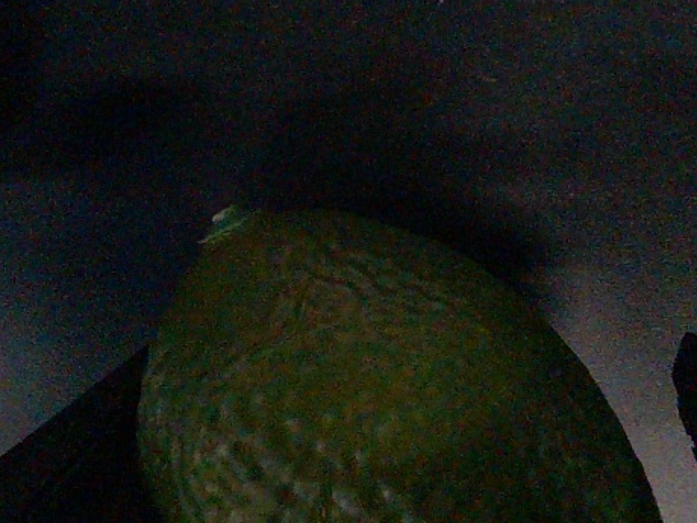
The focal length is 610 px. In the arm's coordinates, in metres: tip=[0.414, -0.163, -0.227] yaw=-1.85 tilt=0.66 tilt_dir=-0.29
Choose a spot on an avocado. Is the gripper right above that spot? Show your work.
Avocado: pixel (379, 454)
Spot straight below the gripper: (411, 351)
Gap right in the image ~ -0.006 m
Gap up in the image ~ -0.007 m
Image right, in the arm's axes = (cos(yaw), sin(yaw)) = (cos(-1.85), sin(-1.85)) = (-0.276, -0.961)
Image up, in the arm's axes = (-sin(yaw), cos(yaw)) = (0.961, -0.276)
Move = gap right * image right + gap up * image up = -0.006 * (-0.276, -0.961) + (-0.007) * (0.961, -0.276) = (-0.005, 0.008) m
New position = tip + move = (0.414, -0.163) + (-0.005, 0.008) = (0.409, -0.155) m
Distance to move = sqrt((-0.005)**2 + 0.008**2) = 0.009 m
Lined up (within 0.02 m)? 0.009 < 0.02, so yes
